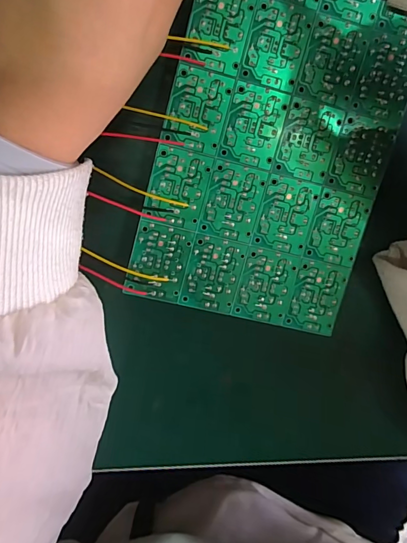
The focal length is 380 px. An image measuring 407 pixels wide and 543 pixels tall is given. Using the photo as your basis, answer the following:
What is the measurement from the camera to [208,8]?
137 mm

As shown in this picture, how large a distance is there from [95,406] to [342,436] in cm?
13.7

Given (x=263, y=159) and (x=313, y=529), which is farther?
(x=313, y=529)

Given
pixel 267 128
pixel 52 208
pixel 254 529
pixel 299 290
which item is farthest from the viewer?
pixel 254 529

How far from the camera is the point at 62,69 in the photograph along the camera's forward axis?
103 mm

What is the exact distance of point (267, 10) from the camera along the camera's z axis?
13.8cm

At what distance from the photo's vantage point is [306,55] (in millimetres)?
146

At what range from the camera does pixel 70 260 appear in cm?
15.8

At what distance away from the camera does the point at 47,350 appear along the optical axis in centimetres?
14.3

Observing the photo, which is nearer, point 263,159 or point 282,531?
point 263,159

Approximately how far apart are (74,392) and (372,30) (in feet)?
0.677

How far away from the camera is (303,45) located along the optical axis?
0.144 meters

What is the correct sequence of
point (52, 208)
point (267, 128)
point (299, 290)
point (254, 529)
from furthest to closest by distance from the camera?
point (254, 529) → point (299, 290) → point (267, 128) → point (52, 208)

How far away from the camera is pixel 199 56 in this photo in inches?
5.65

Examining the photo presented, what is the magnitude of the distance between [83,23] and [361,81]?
119 millimetres

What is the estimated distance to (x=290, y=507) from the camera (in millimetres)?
387

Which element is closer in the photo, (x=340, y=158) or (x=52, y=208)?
(x=52, y=208)

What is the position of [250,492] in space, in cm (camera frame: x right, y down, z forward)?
(4.1, 18.2, 37.0)

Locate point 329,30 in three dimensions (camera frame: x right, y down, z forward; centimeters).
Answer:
(5.4, -10.3, 14.2)

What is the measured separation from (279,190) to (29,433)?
14.7 centimetres

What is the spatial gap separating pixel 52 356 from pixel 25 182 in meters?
0.064

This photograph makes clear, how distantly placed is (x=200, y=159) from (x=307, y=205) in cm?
5.4

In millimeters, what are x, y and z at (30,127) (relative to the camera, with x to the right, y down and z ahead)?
(-56, -47, 115)
